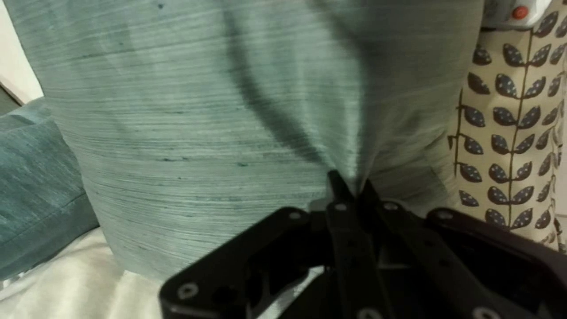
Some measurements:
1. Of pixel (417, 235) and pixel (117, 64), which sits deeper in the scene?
pixel (117, 64)
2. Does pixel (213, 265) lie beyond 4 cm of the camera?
Yes.
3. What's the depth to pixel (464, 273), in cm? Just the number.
8.4
